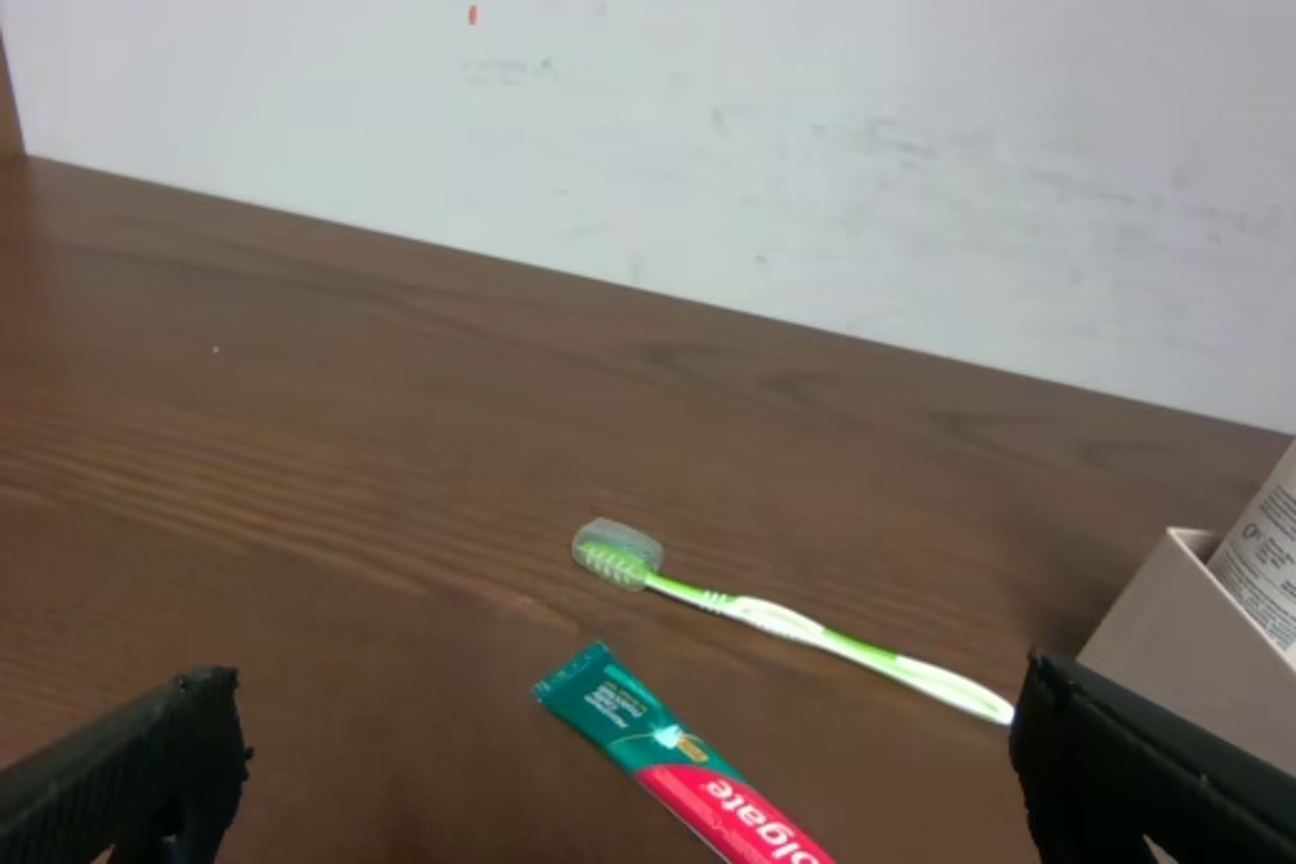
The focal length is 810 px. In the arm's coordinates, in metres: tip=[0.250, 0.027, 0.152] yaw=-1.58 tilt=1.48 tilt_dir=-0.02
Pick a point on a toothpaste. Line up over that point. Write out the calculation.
Toothpaste: pixel (593, 692)
Spot straight below the gripper: below the image
Error right in the image ~ 0.024 m
Error up in the image ~ 0.132 m
Image right, in the arm's axes = (cos(yaw), sin(yaw)) = (cos(-1.58), sin(-1.58)) = (-0.009, -1.000)
Image up, in the arm's axes = (-sin(yaw), cos(yaw)) = (1.000, -0.009)
Move = error right * image right + error up * image up = 0.024 * (-0.009, -1.000) + 0.132 * (1.000, -0.009) = (0.132, -0.025) m
Goal = tip + move = (0.250, 0.027) + (0.132, -0.025) = (0.382, 0.002) m
Length of the move = sqrt(0.132**2 + (-0.025)**2) = 0.134 m
Already lined up (within 0.02 m)? 0.134 >= 0.02, so no
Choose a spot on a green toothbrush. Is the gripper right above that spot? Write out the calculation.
Green toothbrush: pixel (615, 550)
Spot straight below the gripper: below the image
Error right in the image ~ 0.031 m
Error up in the image ~ 0.208 m
Image right, in the arm's axes = (cos(yaw), sin(yaw)) = (cos(-1.58), sin(-1.58)) = (-0.009, -1.000)
Image up, in the arm's axes = (-sin(yaw), cos(yaw)) = (1.000, -0.009)
Move = error right * image right + error up * image up = 0.031 * (-0.009, -1.000) + 0.208 * (1.000, -0.009) = (0.208, -0.033) m
Goal = tip + move = (0.250, 0.027) + (0.208, -0.033) = (0.458, -0.006) m
Length of the move = sqrt(0.208**2 + (-0.033)**2) = 0.211 m
Lined up (within 0.02 m)? 0.211 >= 0.02, so no
